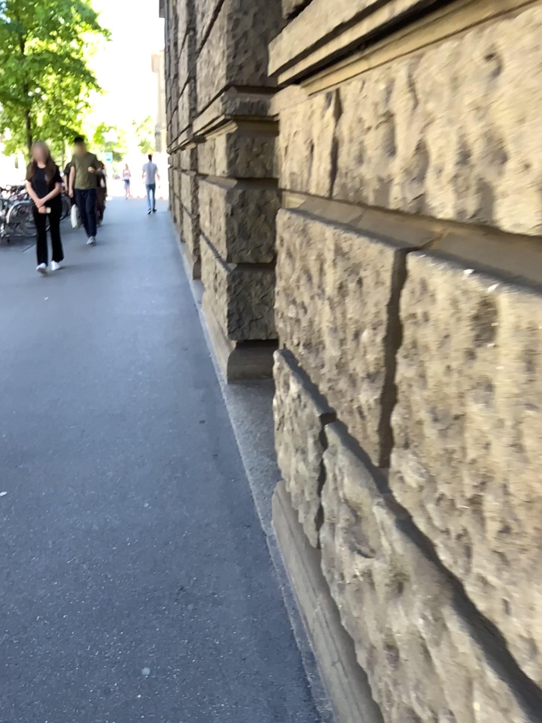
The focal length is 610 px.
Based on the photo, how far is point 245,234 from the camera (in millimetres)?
3795

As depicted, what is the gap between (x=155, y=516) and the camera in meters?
2.51

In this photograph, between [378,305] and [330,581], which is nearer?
[378,305]

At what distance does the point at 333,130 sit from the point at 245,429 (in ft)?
7.06

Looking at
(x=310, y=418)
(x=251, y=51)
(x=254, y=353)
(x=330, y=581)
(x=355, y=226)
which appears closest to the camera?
(x=355, y=226)

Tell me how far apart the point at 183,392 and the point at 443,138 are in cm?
320

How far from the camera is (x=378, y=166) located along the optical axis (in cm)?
114

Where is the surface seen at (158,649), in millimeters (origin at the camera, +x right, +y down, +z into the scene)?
(-343, 871, 1818)

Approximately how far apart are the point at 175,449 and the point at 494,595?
248 centimetres

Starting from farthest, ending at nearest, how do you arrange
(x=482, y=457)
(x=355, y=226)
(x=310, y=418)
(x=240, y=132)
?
(x=240, y=132) → (x=310, y=418) → (x=355, y=226) → (x=482, y=457)

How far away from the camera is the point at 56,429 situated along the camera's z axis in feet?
10.9

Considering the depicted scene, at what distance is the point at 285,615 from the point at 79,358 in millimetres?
3113

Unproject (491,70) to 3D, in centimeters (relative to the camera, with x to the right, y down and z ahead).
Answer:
(27, -36, 75)

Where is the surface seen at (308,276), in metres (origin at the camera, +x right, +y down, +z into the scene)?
(0.10, -0.24, 1.73)

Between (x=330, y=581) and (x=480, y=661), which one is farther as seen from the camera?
(x=330, y=581)

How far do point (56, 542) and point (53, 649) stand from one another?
0.56m

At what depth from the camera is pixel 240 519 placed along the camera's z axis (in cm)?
250

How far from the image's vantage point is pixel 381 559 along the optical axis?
1229mm

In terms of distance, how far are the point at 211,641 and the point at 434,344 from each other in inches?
53.2

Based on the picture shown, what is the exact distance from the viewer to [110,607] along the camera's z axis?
6.54 feet

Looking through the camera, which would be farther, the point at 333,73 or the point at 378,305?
the point at 333,73

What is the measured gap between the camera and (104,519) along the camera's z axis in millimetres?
2480

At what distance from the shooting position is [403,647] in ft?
3.69
